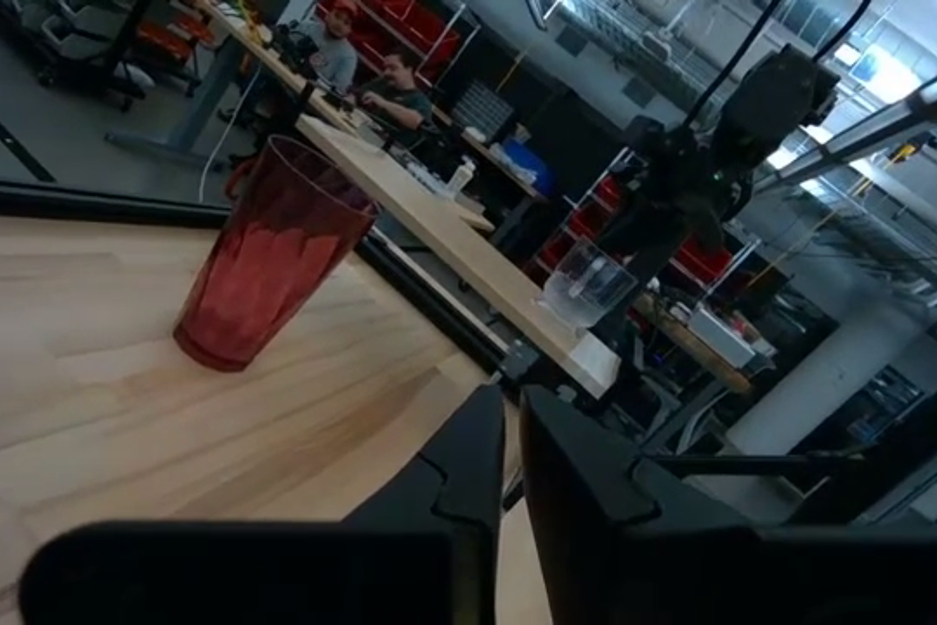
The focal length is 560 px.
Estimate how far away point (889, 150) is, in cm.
361.0
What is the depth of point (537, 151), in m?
4.450
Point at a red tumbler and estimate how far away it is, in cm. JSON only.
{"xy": [302, 217], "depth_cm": 36.3}
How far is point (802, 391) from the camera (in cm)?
440.7
